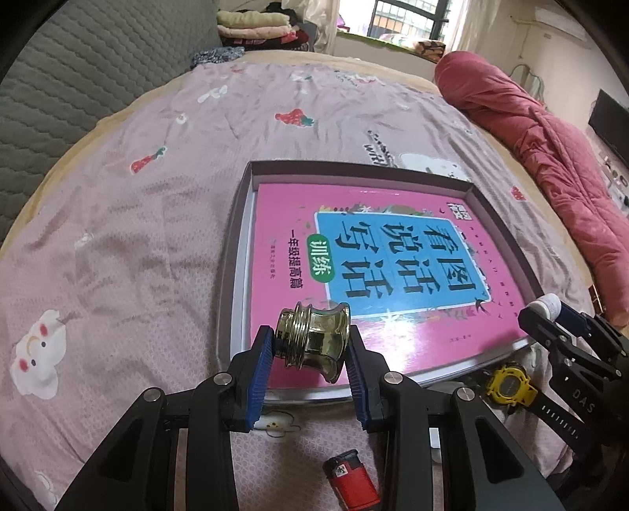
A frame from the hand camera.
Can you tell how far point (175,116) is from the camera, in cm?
35.0 centimeters

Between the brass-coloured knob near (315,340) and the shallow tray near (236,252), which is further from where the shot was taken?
the shallow tray

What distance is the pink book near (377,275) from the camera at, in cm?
19.8 centimeters

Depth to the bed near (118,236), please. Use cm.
17.9 centimeters

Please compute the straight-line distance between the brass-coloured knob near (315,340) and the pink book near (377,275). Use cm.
11.1 centimeters

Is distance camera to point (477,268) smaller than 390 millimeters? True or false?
true

